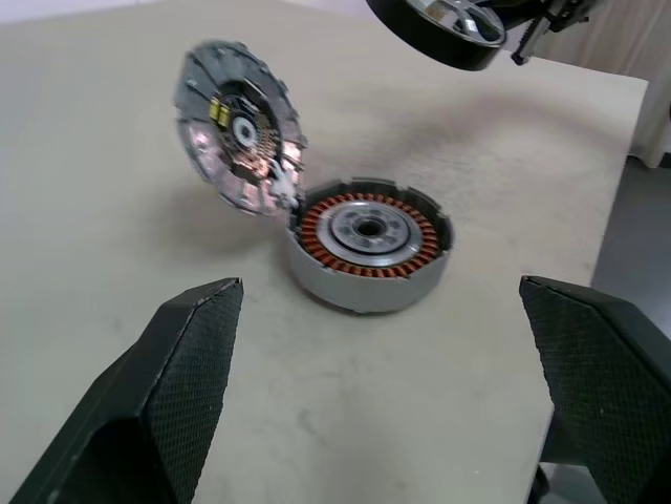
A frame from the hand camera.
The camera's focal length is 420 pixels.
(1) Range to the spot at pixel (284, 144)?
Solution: Around 21 cm
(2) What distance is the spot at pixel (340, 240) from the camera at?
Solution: Around 19 cm
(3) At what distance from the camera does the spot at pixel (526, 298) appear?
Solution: Around 10 cm
